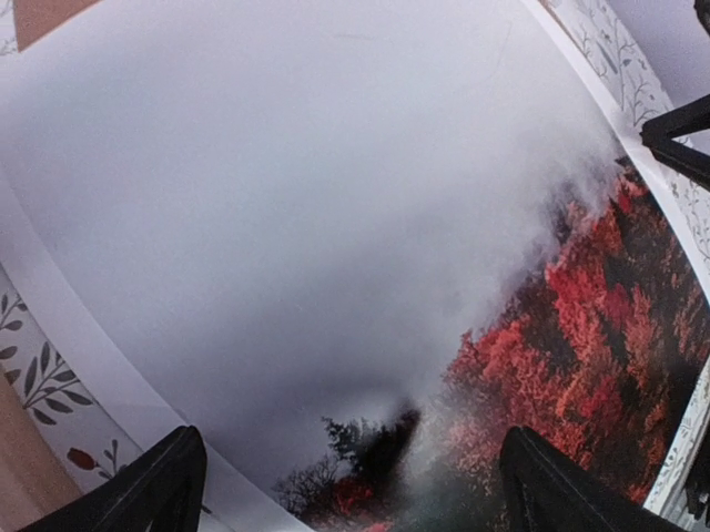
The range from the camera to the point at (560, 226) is 16 cm.
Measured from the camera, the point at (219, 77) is 12 cm away.
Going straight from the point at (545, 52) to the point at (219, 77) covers 19 cm.
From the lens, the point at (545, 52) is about 18 cm away.
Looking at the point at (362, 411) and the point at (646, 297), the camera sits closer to the point at (362, 411).
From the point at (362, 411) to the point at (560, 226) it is 12 cm.
